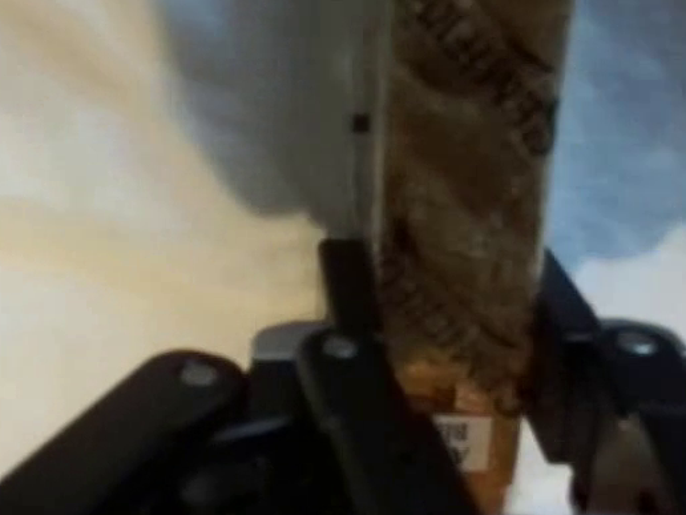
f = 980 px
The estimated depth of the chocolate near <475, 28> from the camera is 12.4 centimetres.
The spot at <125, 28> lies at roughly 15.5 centimetres from the camera.
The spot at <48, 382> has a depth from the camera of 19.0 centimetres.
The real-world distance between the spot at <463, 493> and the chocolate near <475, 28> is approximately 5.9 centimetres.
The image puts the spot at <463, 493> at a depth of 9.5 centimetres.
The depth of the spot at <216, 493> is 12.0 centimetres.
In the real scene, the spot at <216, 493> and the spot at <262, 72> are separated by 7.2 centimetres, point to point.
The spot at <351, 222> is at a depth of 17.8 centimetres.
